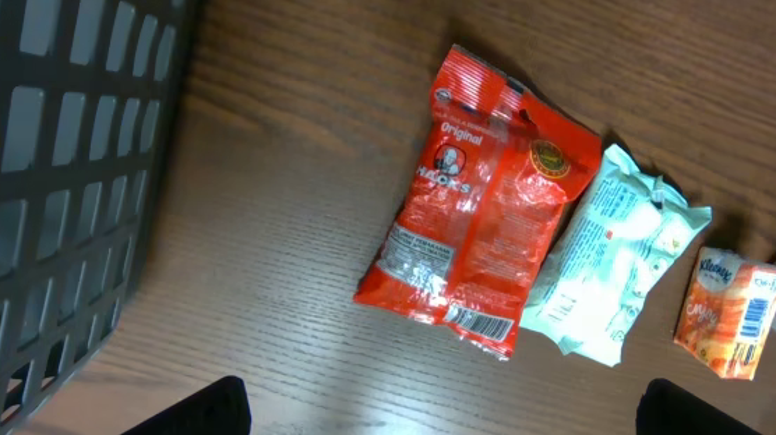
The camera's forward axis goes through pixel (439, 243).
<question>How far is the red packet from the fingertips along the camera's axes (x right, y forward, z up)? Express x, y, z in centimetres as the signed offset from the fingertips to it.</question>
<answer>(2.4, 17.0, 5.8)</answer>
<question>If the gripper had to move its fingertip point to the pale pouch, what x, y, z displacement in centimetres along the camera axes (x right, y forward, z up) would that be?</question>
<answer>(11.0, 19.0, 2.5)</answer>
